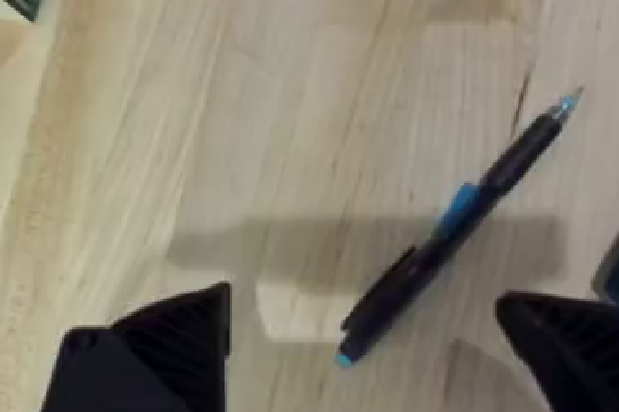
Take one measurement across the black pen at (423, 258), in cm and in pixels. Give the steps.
True size: about 14.4 cm
Edges: (337, 355), (568, 95)
Size in the image = sqrt((568 - 337)^2 + (355 - 95)^2) = 348 px
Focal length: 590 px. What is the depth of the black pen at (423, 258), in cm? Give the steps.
Distance = focal length * true size / size in the image = 590 * 14.4 / 348 = 24.4 cm
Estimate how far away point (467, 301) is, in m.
0.249
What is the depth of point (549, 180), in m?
0.246
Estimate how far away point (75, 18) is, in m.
0.309
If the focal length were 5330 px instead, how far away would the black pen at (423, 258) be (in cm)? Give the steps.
Distance = focal length * true size / size in the image = 5330 * 14.4 / 348 = 220.6 cm
